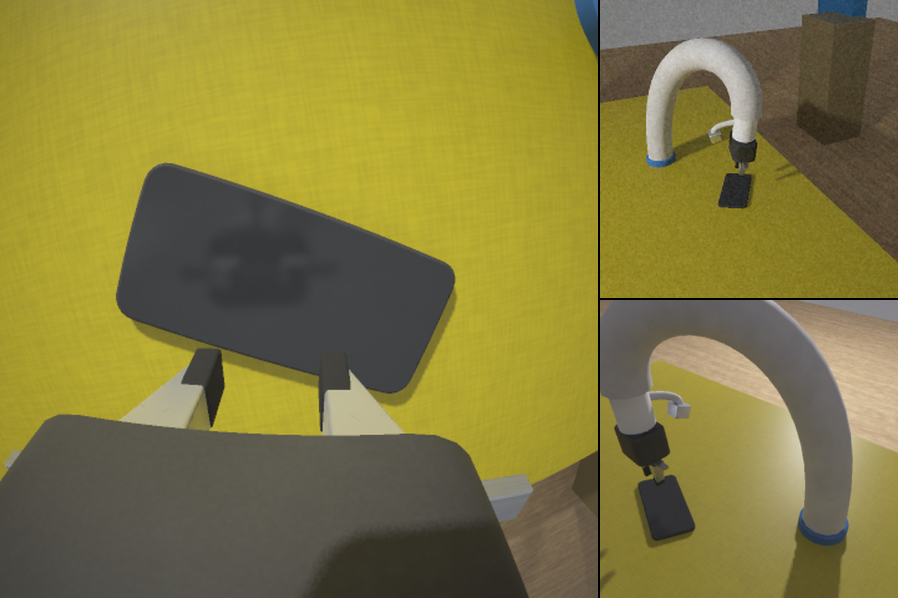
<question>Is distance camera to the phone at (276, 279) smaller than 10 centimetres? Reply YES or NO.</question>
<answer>NO</answer>
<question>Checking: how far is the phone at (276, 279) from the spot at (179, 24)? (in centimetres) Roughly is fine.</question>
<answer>13 centimetres</answer>
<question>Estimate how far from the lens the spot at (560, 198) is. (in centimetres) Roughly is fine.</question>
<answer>18 centimetres</answer>
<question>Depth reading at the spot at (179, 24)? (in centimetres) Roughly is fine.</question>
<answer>14 centimetres</answer>
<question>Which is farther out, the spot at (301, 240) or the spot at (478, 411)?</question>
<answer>the spot at (478, 411)</answer>
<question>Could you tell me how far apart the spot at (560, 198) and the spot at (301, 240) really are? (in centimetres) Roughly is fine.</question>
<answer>16 centimetres</answer>
